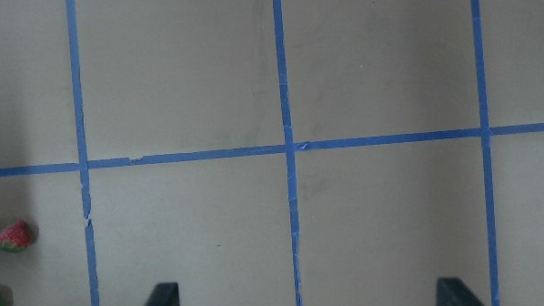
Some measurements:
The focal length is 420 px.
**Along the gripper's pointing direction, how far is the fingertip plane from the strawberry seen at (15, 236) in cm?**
30.1

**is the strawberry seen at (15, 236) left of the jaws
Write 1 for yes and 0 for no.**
1

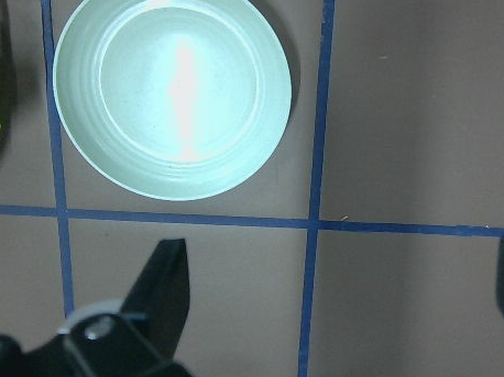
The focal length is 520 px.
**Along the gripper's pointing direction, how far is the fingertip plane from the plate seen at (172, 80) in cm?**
29.6

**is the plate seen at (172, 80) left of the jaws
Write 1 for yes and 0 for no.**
1

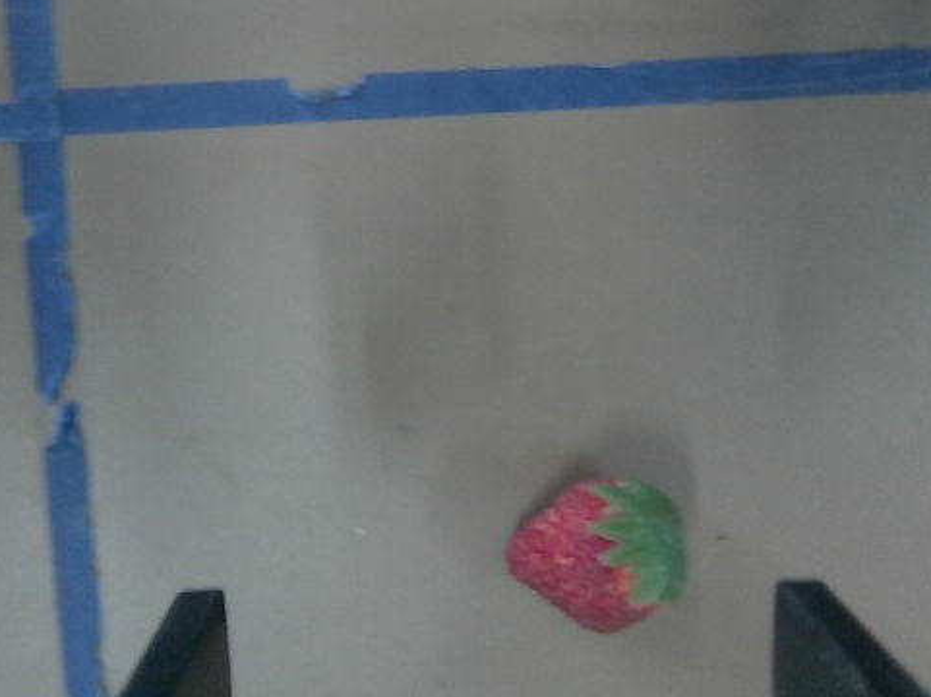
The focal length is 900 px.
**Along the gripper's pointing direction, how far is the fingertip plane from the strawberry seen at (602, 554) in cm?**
2.5

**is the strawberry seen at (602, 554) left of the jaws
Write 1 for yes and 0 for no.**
0

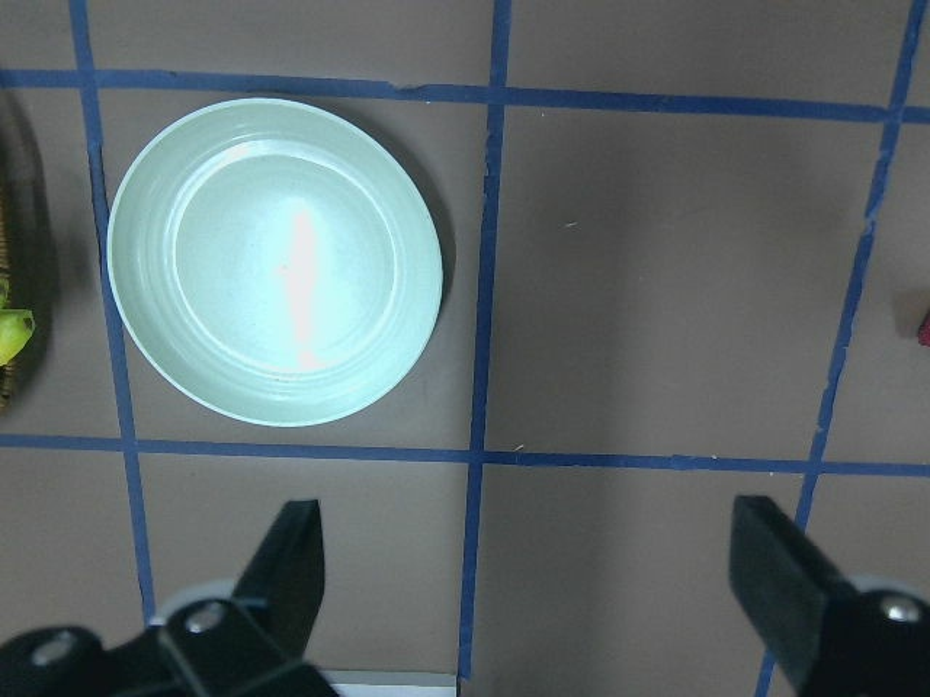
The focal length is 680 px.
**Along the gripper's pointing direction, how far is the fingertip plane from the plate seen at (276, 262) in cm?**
27.6

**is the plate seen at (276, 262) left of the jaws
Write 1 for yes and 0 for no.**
1

